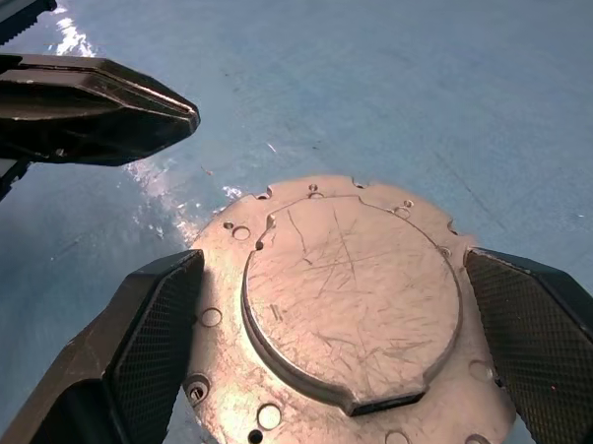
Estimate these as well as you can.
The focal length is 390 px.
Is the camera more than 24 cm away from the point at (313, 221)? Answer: No
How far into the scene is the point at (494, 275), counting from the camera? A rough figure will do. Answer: ~9 cm
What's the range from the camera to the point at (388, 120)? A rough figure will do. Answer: ~23 cm
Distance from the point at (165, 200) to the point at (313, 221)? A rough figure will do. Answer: ~12 cm
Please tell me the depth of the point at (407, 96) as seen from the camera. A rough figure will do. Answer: ~24 cm
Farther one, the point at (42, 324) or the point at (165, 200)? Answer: The point at (165, 200)
